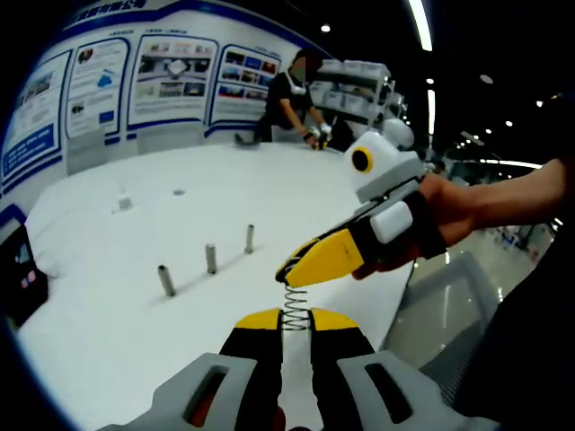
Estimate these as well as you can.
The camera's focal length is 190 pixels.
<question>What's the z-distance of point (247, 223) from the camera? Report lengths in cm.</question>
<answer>43 centimeters.</answer>
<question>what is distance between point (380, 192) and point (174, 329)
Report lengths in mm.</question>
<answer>295 millimeters.</answer>
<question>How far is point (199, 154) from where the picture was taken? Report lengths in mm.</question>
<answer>834 millimeters.</answer>
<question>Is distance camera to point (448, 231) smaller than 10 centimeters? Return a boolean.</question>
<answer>False</answer>
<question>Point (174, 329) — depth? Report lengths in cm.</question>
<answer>19 centimeters.</answer>
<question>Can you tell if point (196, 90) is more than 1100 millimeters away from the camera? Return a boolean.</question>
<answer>True</answer>
